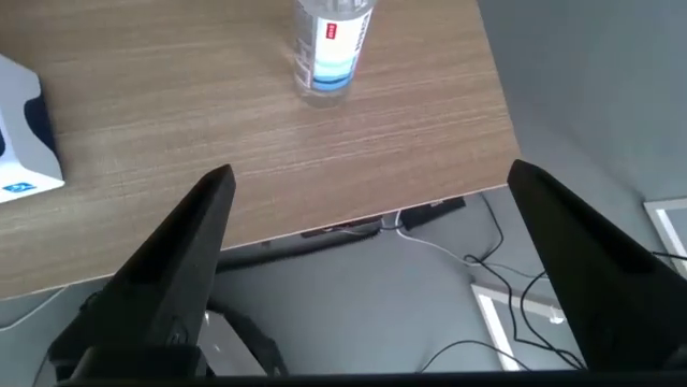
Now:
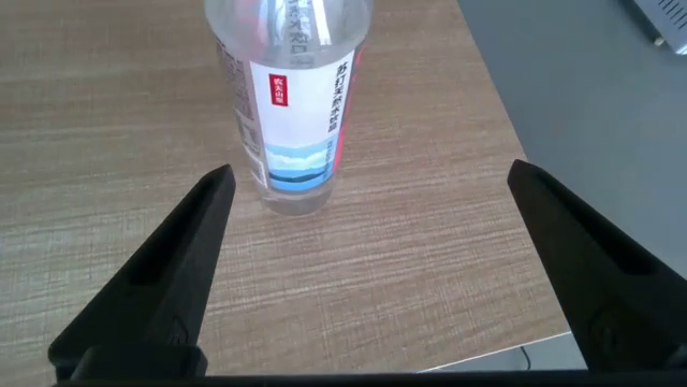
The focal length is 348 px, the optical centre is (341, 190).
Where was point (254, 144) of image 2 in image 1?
[308, 60]
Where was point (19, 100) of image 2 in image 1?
[109, 23]
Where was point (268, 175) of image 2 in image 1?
[312, 80]
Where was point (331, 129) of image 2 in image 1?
[355, 50]
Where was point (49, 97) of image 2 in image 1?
[130, 20]
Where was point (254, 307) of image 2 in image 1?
[302, 169]
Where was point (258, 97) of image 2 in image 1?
[318, 34]
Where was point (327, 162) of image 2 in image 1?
[350, 71]
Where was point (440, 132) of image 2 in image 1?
[430, 42]
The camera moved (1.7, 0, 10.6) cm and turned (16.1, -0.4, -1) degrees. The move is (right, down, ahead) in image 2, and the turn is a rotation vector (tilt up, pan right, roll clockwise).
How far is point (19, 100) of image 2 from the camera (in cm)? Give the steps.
Same point in image 1: (109, 23)
Lens distortion: small
With the camera's turn undone = (109, 23) rotated by (-16.1, 0.4, 1) degrees = (134, 128)
Parallax in x = 134 - 19 = 115 px
Pixels from centre = 134 - 341 = -207 px
Depth = (focal length * move right - pixels from centre * move ahead) / parallax = (348 * 1.7 - (-207) * 10.6) / 115 = (591.6 - (-2194.2)) / 115 = 2785.8 / 115 = 24.2 cm
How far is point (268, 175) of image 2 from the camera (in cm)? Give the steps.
Same point in image 1: (312, 80)
Lens distortion: small
With the camera's turn undone = (312, 80) rotated by (-16.1, 0.4, 1) degrees = (317, 181)
Parallax in x = 317 - 268 = 49 px
Pixels from centre = 317 - 341 = -24 px
Depth = (focal length * move right - pixels from centre * move ahead) / parallax = (348 * 1.7 - (-24) * 10.6) / 49 = (591.6 - (-254.4)) / 49 = 846 / 49 = 17.3 cm
